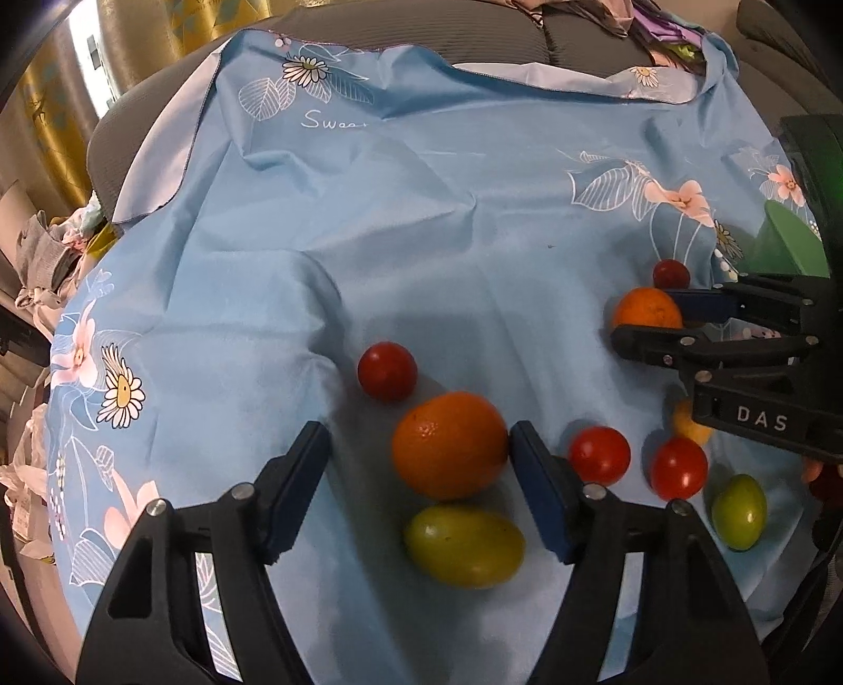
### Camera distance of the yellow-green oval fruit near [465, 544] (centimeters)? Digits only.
9.4

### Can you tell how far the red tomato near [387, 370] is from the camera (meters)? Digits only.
0.140

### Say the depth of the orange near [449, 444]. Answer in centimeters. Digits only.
10.4

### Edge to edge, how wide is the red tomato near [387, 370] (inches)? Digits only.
1.1

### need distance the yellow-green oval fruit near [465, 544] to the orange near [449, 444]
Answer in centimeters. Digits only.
3.6

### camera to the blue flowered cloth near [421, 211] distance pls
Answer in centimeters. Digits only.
17.8

